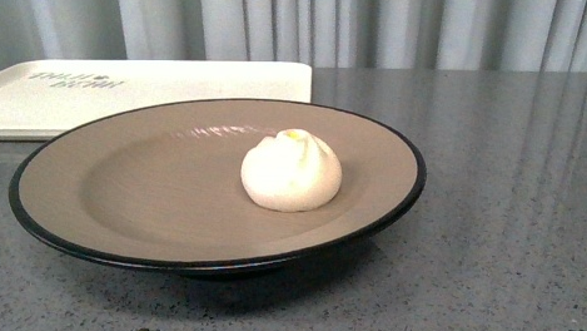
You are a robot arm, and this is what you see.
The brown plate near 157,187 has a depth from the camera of 31 cm.
